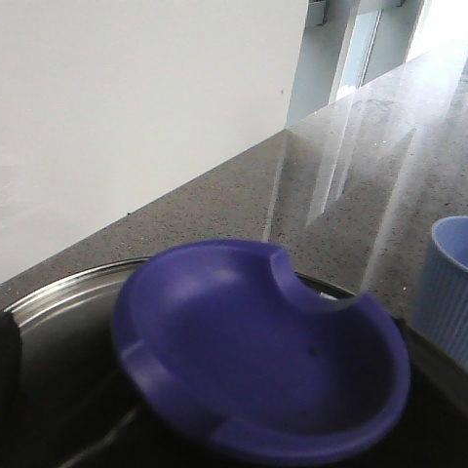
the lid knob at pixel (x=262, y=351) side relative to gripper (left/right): Right.
